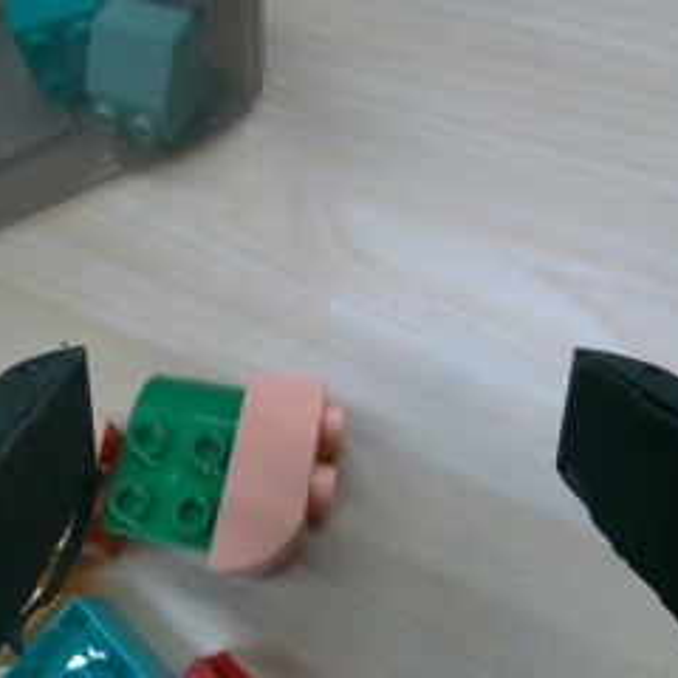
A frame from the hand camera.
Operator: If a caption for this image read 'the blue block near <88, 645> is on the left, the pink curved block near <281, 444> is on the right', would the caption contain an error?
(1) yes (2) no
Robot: 2
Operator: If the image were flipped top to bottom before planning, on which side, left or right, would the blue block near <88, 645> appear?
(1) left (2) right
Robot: 1
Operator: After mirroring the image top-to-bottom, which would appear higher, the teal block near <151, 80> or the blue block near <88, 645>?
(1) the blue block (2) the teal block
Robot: 1
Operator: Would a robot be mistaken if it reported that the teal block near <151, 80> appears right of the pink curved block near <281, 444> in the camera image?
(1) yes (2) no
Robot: 1
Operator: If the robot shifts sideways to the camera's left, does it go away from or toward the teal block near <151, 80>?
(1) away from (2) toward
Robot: 2
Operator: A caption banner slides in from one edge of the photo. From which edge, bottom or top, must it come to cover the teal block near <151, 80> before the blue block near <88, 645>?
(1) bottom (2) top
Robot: 2
